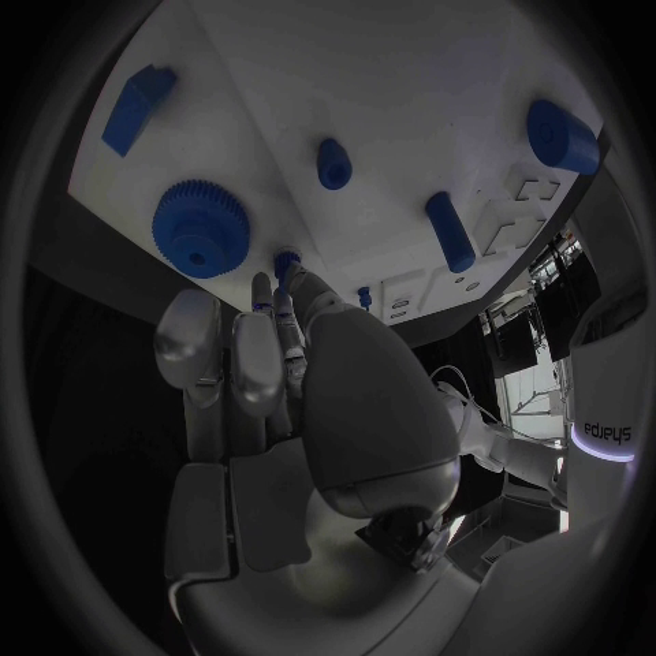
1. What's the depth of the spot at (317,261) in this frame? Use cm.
15.0 cm from the camera.
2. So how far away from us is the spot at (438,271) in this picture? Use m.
The spot at (438,271) sits about 0.183 m away.
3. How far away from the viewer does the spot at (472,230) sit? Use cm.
Roughly 12.9 cm.
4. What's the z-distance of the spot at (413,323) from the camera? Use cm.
Around 36.8 cm.
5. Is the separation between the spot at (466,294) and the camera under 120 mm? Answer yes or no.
No
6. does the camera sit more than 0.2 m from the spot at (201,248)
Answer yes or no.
No
